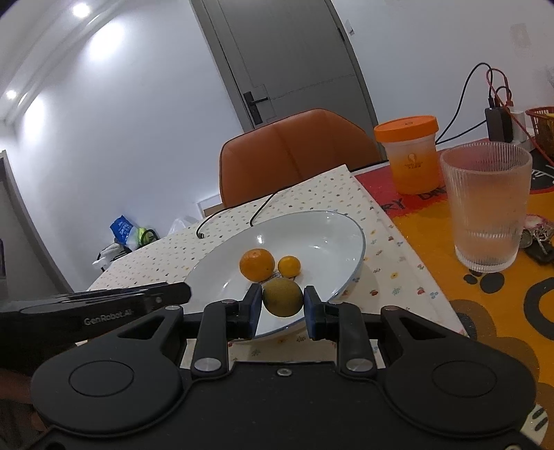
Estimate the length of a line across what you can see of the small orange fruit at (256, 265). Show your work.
Real size ≈ 3.8 cm
Opposite edges: (245, 277), (269, 252)
Size in the image = √((269 - 245)² + (277 - 252)²) = 35 px
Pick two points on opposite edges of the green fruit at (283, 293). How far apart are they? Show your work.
Real size ≈ 2.1 cm
Opposite edges: (283, 278), (283, 317)
Size in the image = 317 - 278 = 39 px
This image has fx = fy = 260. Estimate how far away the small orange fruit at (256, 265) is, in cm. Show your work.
Depth = focal length · real size / size in the image = 260 · 3.8 / 35 = 28.2 cm
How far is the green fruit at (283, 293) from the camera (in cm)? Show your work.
Depth = focal length · real size / size in the image = 260 · 2.1 / 39 = 14.0 cm
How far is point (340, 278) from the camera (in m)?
0.226
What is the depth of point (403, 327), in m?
0.072
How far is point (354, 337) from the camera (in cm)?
7.1
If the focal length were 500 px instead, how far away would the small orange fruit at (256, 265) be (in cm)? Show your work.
Depth = focal length · real size / size in the image = 500 · 3.8 / 35 = 54.3 cm
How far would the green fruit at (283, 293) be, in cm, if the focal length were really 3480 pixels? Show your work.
Depth = focal length · real size / size in the image = 3480 · 2.1 / 39 = 187.4 cm
